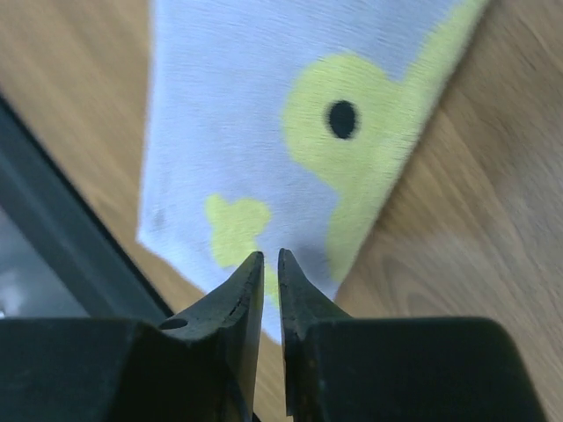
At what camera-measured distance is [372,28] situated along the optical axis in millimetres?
120

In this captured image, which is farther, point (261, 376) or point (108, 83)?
point (261, 376)

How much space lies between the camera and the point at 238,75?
0.155 meters

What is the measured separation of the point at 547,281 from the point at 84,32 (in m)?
0.255

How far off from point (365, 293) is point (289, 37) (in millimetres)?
124

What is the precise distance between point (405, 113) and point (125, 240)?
23.0cm

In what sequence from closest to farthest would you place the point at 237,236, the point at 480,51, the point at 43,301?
the point at 480,51, the point at 237,236, the point at 43,301

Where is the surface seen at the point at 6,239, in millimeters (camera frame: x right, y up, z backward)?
(-323, -30, -401)

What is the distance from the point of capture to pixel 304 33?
133 millimetres

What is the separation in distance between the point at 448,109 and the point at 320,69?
0.050 metres

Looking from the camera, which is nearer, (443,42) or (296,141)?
(443,42)

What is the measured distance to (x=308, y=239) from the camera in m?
0.170

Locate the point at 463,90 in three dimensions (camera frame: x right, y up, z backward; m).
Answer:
(0.061, 0.042, -0.117)

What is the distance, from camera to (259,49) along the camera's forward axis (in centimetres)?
14.4

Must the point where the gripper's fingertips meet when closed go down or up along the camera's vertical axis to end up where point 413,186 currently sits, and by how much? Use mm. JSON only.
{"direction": "up", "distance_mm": 30}

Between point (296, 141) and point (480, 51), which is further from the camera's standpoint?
point (296, 141)

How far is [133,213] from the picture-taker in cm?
25.0

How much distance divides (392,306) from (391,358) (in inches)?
5.94

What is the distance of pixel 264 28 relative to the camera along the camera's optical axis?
0.457ft

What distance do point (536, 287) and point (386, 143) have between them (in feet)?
0.263

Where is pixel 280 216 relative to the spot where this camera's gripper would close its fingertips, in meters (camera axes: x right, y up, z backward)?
(0.004, 0.018, -0.020)

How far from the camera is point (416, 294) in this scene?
0.162 meters

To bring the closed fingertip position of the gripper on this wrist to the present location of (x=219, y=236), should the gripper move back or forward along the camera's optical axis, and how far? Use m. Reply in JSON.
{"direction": "forward", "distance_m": 0.048}

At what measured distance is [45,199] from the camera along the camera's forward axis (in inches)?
11.98

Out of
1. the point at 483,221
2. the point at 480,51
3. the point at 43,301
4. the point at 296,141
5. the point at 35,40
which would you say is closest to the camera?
the point at 480,51

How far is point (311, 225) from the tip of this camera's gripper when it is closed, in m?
0.028

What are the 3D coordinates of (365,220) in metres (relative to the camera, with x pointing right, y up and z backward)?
(0.037, -0.003, -0.157)
